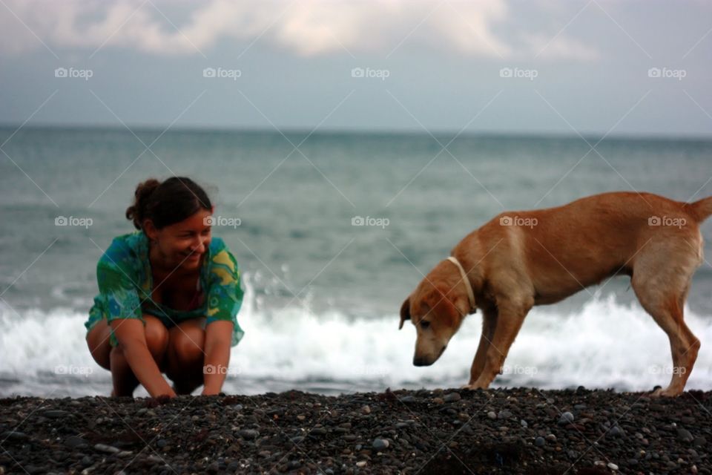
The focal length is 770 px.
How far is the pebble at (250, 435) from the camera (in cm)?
402.0
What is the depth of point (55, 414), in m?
4.332
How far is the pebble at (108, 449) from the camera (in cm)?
382.4
